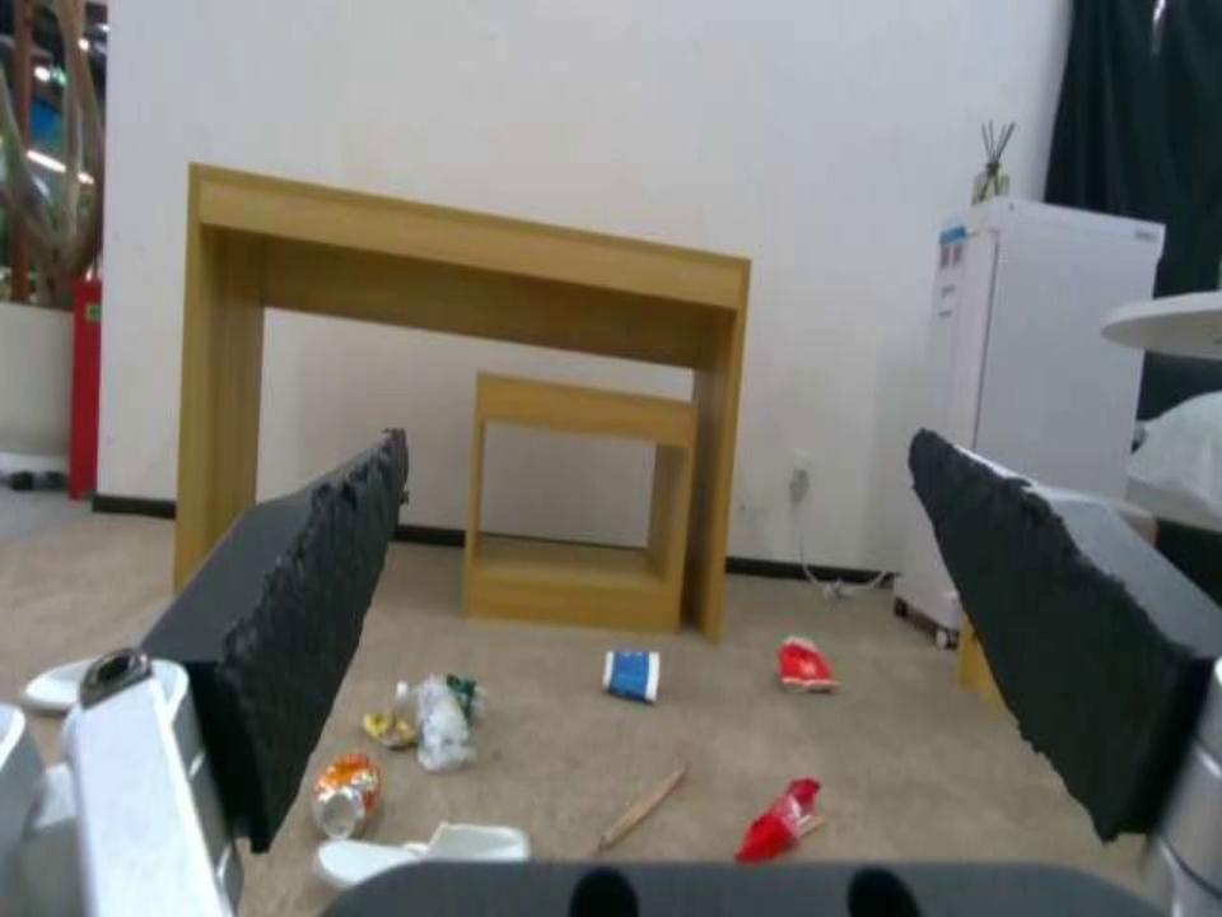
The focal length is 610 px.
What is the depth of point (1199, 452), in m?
2.120
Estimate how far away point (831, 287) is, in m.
2.248
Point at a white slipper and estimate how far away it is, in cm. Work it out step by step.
Position in the image: (345, 864)
Endpoints: (314, 868), (524, 835)
Apparent size = √((524 − 314)² + (868 − 835)²) = 213 px
Real size ≈ 25.5 cm
Depth = focal length × real size ÷ apparent size = 610 × 25.5 ÷ 213 = 73.0 cm
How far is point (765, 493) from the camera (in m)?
2.274
